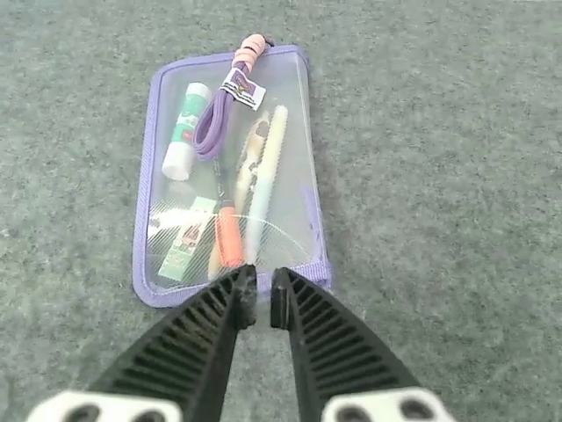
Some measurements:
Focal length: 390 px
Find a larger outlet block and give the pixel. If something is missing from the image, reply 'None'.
None

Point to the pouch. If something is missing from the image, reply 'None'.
298,168

